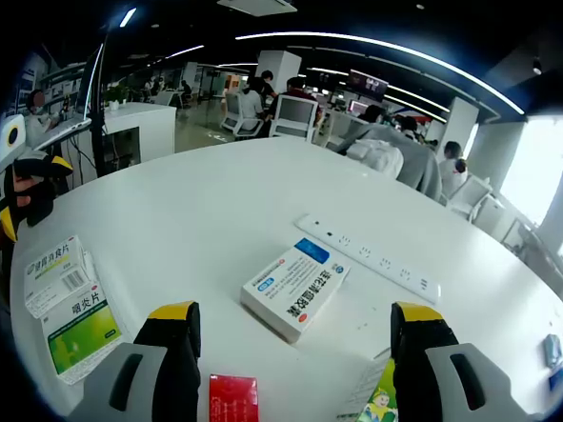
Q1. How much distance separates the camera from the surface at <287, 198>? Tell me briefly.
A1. Close to 436 millimeters.

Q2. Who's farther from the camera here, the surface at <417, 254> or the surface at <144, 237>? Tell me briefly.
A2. Looks like the surface at <417, 254>.

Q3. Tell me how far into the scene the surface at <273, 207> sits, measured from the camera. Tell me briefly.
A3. It's 398 millimeters away.

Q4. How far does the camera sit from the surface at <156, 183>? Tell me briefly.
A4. Its depth is about 392 millimeters.

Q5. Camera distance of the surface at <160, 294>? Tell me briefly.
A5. Somewhere near 194 millimeters.

